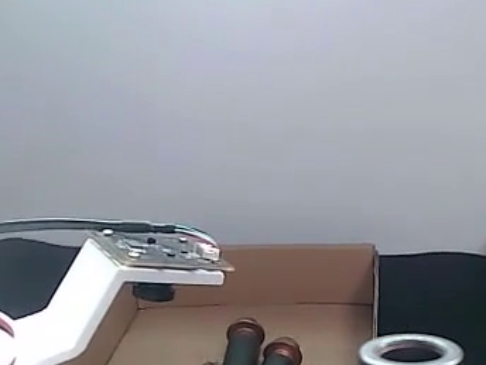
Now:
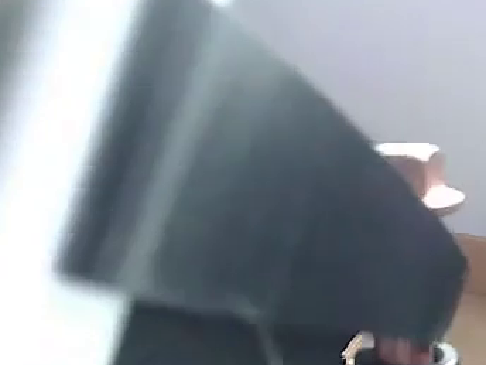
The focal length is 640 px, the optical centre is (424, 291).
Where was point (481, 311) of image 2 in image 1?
[185, 324]
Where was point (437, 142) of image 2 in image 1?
[108, 151]
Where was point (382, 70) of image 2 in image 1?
[21, 78]
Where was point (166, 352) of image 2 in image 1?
out of view
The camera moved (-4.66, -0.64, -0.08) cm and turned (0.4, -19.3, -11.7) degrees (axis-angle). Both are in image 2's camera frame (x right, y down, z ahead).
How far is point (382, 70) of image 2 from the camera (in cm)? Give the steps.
Match in image 1: (21, 78)
Lens distortion: small
Corrected for the turn = (21, 78) rotated by (-0.4, 19.3, 11.7) degrees = (319, 61)
Disparity in x = 319 − 382 = -63 px
Pixels from centre = 319 − 424 = -105 px
Depth = (focal length × move right − pixels from centre × move ahead) ÷ disparity = (640 × (-4.66) − (-105) × (-0.08)) ÷ (-63) = (-2982.4 − 8.4) ÷ (-63) = -2990.8 ÷ (-63) = 47.5 cm
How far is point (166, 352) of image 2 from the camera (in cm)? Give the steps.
Match in image 1: out of view, so can't triangulate
Estimated depth ≈ 38.0 cm
